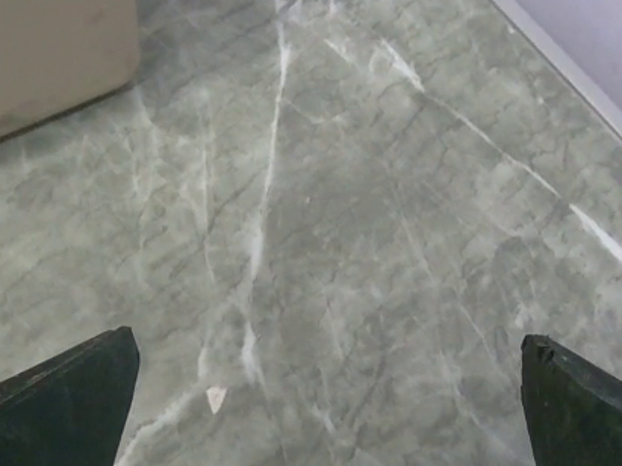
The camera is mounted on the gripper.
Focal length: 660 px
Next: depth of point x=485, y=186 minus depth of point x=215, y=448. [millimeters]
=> 52 mm
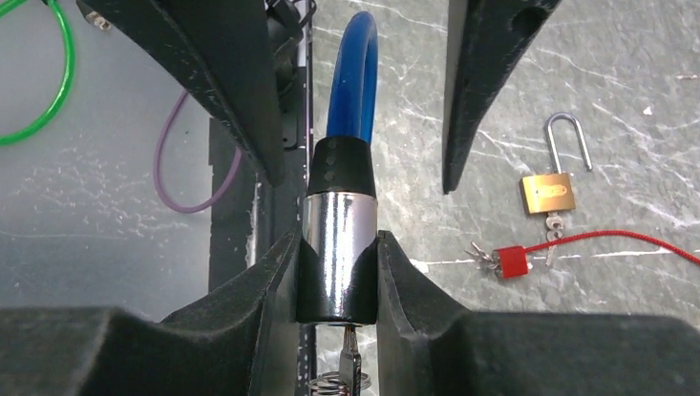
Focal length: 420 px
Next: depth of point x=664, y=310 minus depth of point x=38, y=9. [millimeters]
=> -126 mm
